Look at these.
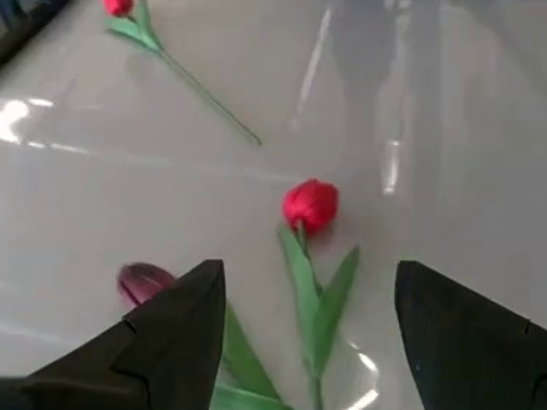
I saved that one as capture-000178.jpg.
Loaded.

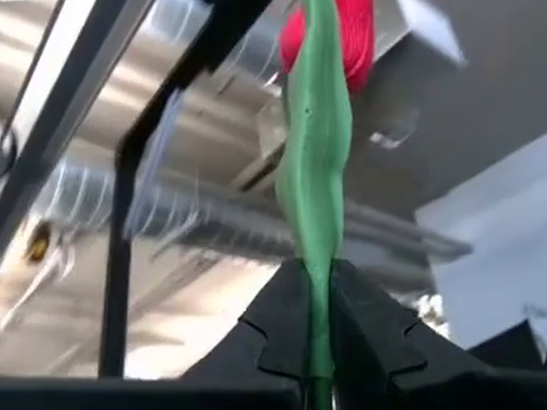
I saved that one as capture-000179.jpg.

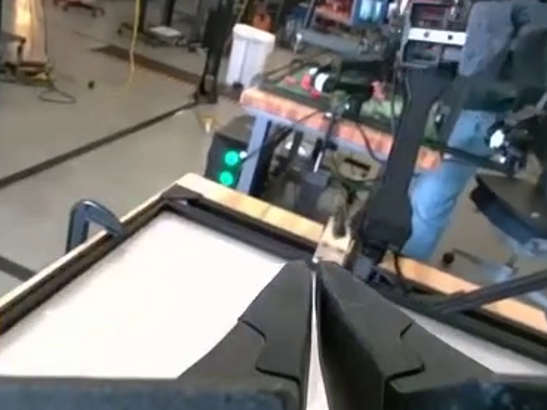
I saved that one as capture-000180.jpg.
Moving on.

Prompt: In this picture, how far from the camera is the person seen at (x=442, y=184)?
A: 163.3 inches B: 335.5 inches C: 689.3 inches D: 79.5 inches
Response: D

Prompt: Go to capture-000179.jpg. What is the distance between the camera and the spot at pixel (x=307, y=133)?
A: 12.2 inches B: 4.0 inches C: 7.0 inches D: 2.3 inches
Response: B

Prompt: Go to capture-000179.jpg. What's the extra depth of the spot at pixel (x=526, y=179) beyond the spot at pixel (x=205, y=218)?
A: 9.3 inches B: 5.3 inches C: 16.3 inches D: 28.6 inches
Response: D

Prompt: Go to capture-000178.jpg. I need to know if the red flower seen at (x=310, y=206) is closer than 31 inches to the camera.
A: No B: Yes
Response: B

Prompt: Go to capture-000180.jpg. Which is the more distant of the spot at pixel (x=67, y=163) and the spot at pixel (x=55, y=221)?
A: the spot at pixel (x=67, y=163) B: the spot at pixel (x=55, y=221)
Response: A

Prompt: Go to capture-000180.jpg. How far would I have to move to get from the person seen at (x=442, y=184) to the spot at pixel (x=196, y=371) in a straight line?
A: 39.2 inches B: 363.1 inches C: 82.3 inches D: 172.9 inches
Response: C

